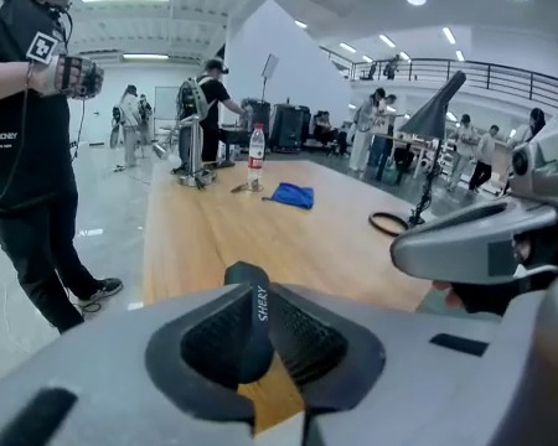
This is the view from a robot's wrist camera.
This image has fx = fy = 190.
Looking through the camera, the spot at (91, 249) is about 110 centimetres away.
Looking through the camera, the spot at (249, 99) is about 288 centimetres away.
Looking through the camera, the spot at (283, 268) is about 37 centimetres away.
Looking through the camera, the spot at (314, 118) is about 403 centimetres away.
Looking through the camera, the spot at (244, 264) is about 28 centimetres away.
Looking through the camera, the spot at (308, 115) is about 380 centimetres away.
